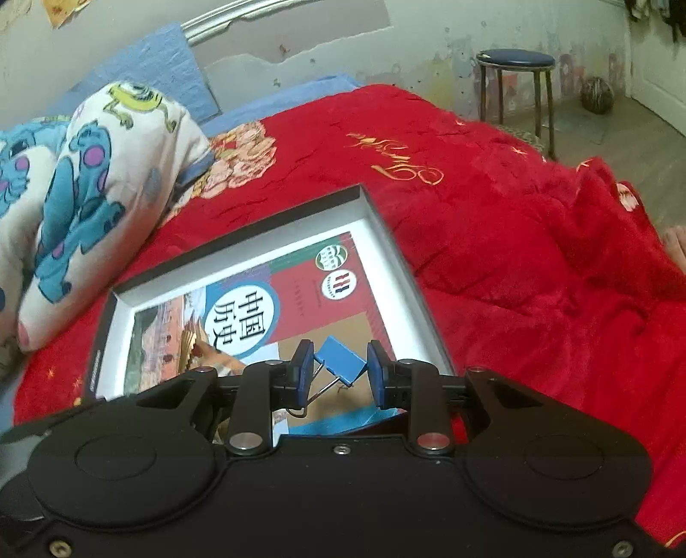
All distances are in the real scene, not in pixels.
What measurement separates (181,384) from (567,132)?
1.816 metres

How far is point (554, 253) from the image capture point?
8.52 inches

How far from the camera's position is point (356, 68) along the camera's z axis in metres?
1.036

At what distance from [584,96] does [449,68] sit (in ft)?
3.533

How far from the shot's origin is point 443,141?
40.2 cm

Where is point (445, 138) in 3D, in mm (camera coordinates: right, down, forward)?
(146, -187, 409)

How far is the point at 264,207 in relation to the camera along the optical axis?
39.2 centimetres

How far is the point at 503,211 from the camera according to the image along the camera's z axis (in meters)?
0.252

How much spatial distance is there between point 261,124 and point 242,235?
1.415 feet

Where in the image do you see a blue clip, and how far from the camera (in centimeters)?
(340,358), 13.6 centimeters

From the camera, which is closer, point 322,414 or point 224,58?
point 322,414

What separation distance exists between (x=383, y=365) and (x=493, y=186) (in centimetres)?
27.0

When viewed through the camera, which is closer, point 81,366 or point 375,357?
point 375,357

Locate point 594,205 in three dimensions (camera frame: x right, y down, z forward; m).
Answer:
(0.213, -0.055, 0.204)

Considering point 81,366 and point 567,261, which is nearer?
point 567,261

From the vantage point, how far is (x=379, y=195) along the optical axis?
33.0cm

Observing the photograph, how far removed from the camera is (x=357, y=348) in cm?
22.5

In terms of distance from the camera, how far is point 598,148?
3.614 feet
